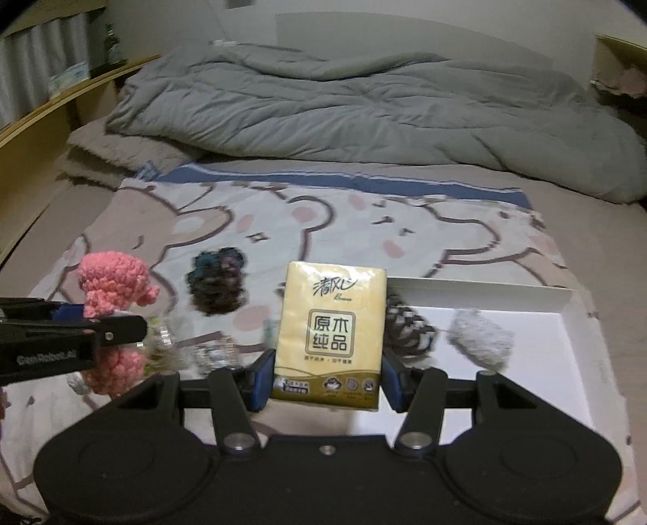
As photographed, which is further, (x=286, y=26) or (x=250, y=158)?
(x=286, y=26)

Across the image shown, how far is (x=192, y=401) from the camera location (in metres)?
0.08

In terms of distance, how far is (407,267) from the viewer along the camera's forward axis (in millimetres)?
437

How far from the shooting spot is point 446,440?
0.818ft

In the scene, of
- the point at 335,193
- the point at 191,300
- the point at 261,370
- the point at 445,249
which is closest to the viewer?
the point at 261,370

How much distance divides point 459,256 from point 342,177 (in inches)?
12.22

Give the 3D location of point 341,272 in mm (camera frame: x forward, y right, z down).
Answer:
(134, 5, -3)

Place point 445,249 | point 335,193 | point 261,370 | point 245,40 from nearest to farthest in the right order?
point 261,370 → point 445,249 → point 335,193 → point 245,40

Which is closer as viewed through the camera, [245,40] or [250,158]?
[250,158]

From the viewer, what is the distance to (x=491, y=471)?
0.04m

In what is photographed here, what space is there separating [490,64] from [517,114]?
9.51 inches

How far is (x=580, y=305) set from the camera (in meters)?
0.31

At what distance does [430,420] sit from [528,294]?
0.38 m

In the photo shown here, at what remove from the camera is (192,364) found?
1.063ft

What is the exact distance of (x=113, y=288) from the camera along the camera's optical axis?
0.525ft

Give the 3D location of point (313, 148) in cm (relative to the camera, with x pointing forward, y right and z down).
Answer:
(69.3, -4.4, -32.5)

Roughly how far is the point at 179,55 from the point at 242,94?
367 millimetres

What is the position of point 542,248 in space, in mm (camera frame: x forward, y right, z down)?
(449, 388, -58)

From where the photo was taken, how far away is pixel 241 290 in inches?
15.91

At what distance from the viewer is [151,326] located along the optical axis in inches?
11.87

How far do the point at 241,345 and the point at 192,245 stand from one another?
23.1cm

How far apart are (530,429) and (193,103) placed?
2.833 feet

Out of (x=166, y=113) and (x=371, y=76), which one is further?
(x=371, y=76)
